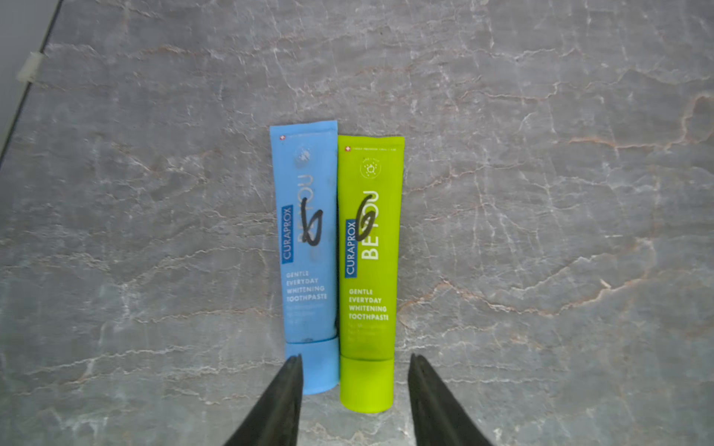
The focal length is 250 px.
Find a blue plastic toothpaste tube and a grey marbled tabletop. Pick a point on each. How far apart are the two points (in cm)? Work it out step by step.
Blue plastic toothpaste tube: pixel (305, 247), depth ~ 14.2 cm
Grey marbled tabletop: pixel (540, 193), depth ~ 16.9 cm
Offset across the image ~ 15.8 cm
Depth offset = 16.9 - 14.2 = 2.7 cm
Straight-line distance = sqrt(offset across the image**2 + depth offset**2) = sqrt(15.8**2 + 2.7**2) = 16.0 cm
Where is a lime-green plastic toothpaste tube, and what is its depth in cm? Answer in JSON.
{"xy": [369, 251], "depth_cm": 14.4}
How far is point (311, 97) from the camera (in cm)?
18.3
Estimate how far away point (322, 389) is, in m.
0.125
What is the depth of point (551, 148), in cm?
17.5
